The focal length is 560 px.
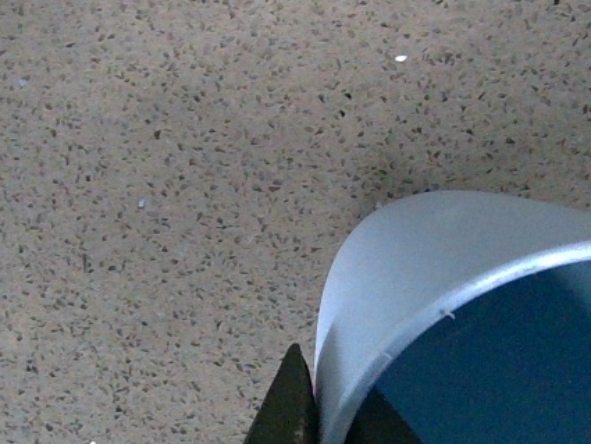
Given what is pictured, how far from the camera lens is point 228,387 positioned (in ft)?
0.643

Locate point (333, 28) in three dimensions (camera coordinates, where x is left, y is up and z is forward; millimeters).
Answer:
(-12, 65, 191)

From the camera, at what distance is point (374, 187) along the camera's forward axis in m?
0.190

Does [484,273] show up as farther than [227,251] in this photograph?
No

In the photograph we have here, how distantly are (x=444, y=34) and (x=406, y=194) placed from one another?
53 mm

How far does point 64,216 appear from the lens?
0.201 m

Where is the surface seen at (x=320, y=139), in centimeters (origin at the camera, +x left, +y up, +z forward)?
(-0.8, 2.8, 19.2)

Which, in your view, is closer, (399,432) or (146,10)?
(399,432)

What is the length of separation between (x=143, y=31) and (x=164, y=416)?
0.458 feet

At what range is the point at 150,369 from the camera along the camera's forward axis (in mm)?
199

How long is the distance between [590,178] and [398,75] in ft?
0.229

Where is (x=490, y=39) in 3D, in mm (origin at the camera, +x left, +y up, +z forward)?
(-63, 59, 186)

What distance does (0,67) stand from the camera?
203mm

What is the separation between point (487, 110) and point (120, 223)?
0.132 metres

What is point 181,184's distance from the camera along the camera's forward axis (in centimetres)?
19.7

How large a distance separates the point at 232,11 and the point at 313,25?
0.094ft

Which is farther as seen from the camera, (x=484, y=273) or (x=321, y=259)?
(x=321, y=259)

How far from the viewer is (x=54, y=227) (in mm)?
201

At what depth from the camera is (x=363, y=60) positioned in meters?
0.190

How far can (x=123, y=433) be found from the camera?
20.0 cm

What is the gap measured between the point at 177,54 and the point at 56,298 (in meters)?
0.100
